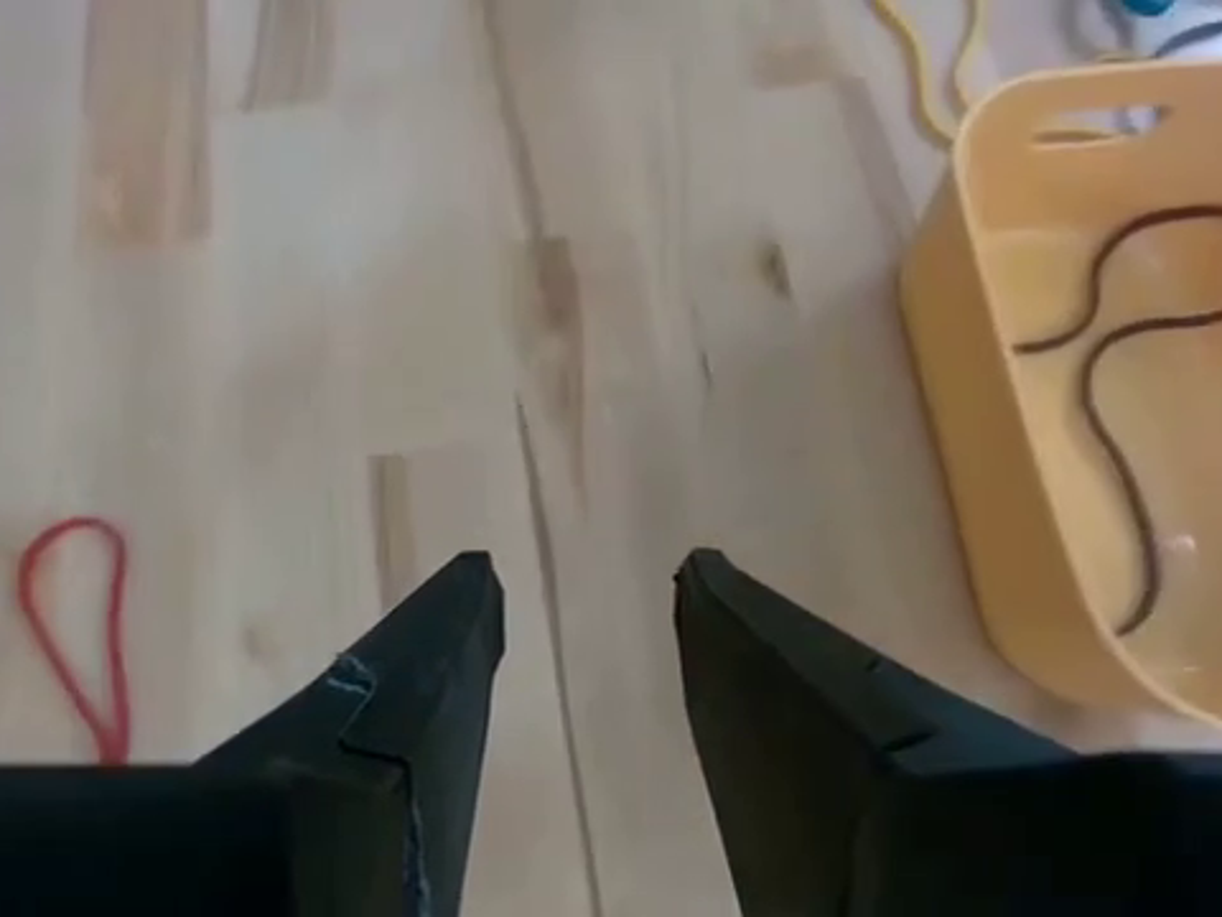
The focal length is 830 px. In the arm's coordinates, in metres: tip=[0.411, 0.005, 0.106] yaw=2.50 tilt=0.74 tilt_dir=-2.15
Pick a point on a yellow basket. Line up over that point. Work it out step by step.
Yellow basket: at (1136, 436)
Where the gripper would land: (586, 685)
Offset right in the image ≈ 0.155 m
Offset up in the image ≈ 0.066 m
Image right, in the arm's axes = (cos(yaw), sin(yaw)) = (cos(2.50), sin(2.50)) = (-0.801, 0.598)
Image up, in the arm's axes = (-sin(yaw), cos(yaw)) = (-0.598, -0.801)
Move = offset right · image right + offset up · image up = 0.155 · (-0.801, 0.598) + 0.066 · (-0.598, -0.801) = (-0.164, 0.040) m
Goal = tip + move = (0.411, 0.005) + (-0.164, 0.040) = (0.247, 0.045) m
Length of the move = √((-0.164)² + 0.040²) = 0.169 m
Lined up before the move (within 0.02 m)? 0.169 ≥ 0.02, so no
